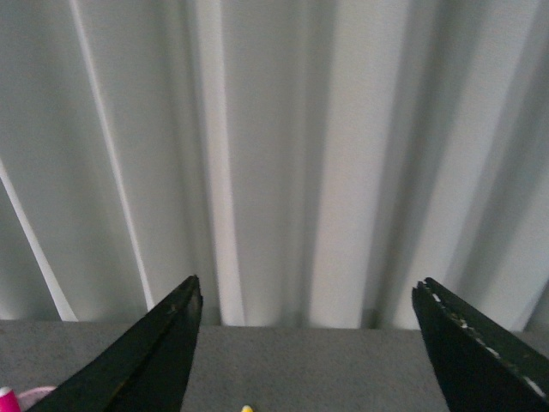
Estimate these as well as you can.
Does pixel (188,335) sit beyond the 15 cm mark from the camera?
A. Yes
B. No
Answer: B
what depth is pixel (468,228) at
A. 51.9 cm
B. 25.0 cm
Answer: A
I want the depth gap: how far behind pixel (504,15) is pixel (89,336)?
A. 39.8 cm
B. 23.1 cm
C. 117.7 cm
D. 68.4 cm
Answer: B
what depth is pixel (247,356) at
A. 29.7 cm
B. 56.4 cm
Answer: B
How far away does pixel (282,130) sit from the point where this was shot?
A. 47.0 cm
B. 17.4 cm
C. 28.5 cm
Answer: A
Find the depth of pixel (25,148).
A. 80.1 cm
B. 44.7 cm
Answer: B
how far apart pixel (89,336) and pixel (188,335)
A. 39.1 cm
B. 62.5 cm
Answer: B
